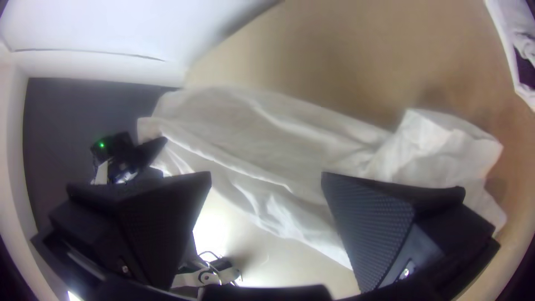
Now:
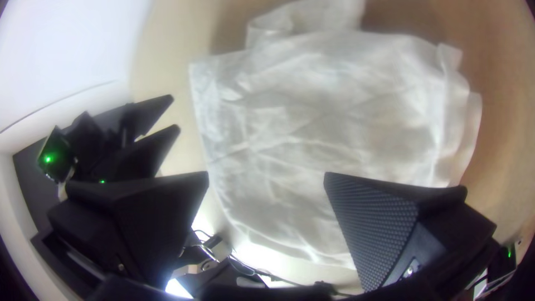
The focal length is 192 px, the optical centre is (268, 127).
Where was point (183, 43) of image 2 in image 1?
[300, 76]
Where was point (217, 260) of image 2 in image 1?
[220, 281]
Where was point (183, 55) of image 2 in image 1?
[294, 87]
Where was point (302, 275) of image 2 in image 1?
out of view
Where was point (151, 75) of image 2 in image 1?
[229, 82]
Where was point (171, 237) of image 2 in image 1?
on the gripper
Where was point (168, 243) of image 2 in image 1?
on the gripper
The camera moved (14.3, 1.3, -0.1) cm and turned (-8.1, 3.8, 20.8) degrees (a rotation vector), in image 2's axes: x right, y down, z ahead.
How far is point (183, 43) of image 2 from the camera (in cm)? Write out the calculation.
Match in image 1: (300, 76)
Lens distortion: too large to triangulate
Estimated depth ≈ 29.5 cm
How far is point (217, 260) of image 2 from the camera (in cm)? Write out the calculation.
Match in image 1: (220, 281)
Lens distortion: too large to triangulate
Estimated depth ≈ 46.3 cm
